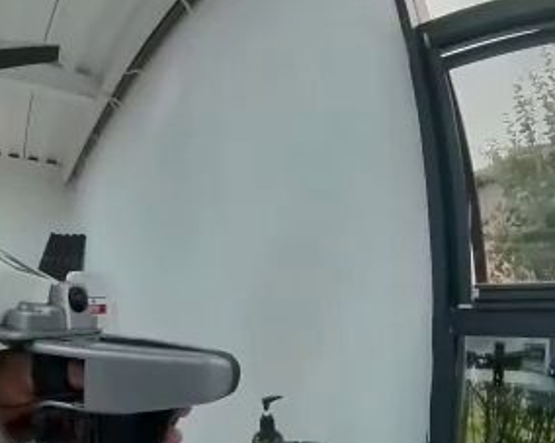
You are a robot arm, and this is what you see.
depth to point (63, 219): 123 inches
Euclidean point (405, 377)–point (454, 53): 36 inches
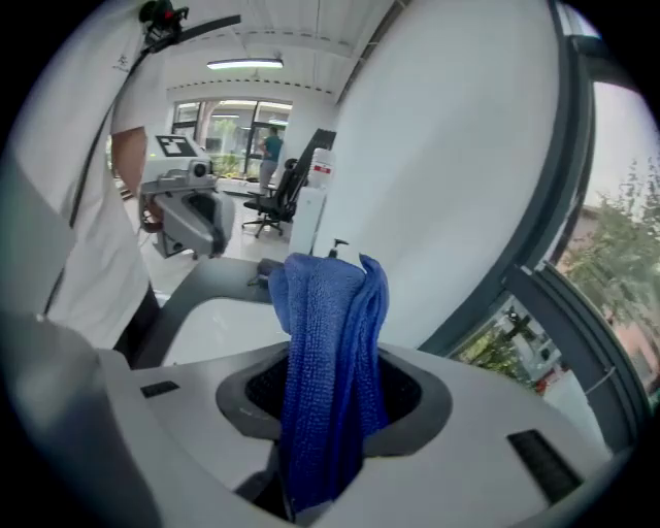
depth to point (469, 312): 15 inches
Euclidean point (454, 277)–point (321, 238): 55 inches
